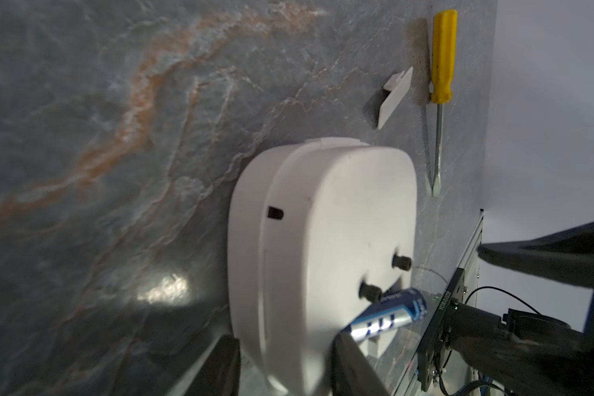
to point at the screwdriver at pixel x=441, y=65 how must the gripper move in left right and up down
[cm] A rough figure will do. Answer: That's 13cm to the right and 8cm up.
How far to go forward till I'm level with the screwdriver at pixel x=441, y=65, in cm? A rough figure will do. Answer: Something like 18cm.
